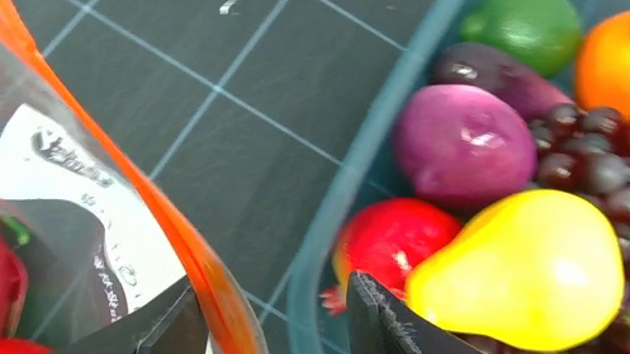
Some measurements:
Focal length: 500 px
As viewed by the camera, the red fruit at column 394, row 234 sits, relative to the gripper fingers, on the right.
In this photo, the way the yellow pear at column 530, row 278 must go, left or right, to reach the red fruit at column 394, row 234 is left.
